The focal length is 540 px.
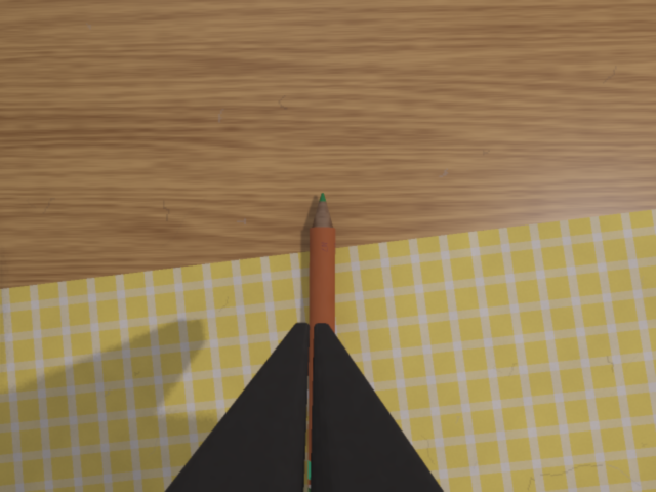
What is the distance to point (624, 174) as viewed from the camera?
0.704ft

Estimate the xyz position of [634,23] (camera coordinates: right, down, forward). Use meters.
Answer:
(0.124, -0.090, 0.219)

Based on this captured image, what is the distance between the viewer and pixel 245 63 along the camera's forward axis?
0.225 metres

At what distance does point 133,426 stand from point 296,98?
0.147 metres

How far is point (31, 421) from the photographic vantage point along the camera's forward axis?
218 mm

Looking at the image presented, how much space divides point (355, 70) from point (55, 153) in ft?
0.423

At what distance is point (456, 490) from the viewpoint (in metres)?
0.209

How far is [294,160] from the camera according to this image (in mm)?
221

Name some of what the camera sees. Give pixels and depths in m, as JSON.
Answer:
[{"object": "pen", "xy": [320, 288], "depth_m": 0.206}]

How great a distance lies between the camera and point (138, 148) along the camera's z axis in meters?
0.224

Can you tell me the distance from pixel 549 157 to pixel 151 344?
0.579 feet

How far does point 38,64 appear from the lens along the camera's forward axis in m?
0.229

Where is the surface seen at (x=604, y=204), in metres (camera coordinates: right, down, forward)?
(0.109, -0.016, 0.214)

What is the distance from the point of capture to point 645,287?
0.692 ft

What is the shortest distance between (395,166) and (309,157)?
3.5 cm
